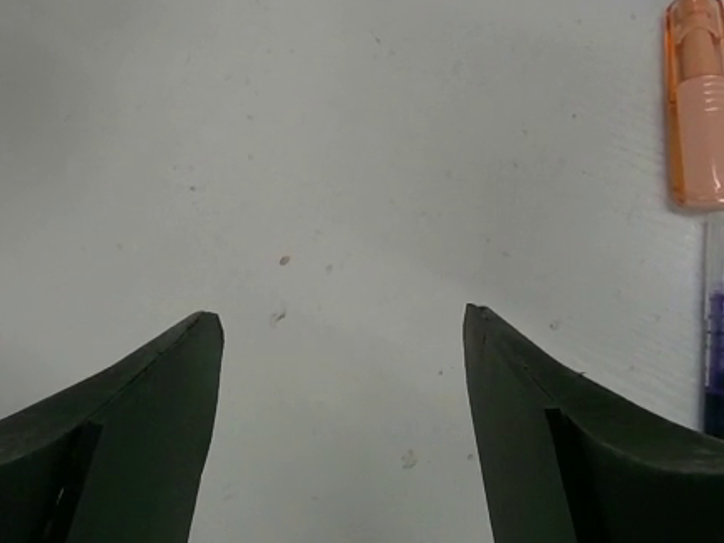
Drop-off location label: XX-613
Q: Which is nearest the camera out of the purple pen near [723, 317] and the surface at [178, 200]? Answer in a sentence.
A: For the purple pen near [723, 317] versus the surface at [178, 200], closer to the camera is the purple pen near [723, 317].
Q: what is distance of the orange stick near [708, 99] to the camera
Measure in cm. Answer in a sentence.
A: The estimated depth of the orange stick near [708, 99] from the camera is 23.8 centimetres.
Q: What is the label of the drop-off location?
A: The drop-off location label is XX-613.
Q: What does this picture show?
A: It shows an open gripper above a light, marked surface with a couple of pen-like objects partly in view at the right edge.
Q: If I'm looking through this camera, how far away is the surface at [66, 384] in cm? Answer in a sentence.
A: Relative to the camera, the surface at [66, 384] sits at a depth of 36.9 centimetres.
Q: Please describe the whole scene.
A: Two dark gripper fingers reach in from the bottom of the view over a pale, speckled surface. At the right edge there is a peach and orange object that looks like a pen or highlighter, with a clear and purple item below it. The middle of the surface is empty apart from small marks and specks.
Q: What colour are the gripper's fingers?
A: Dark grey or black
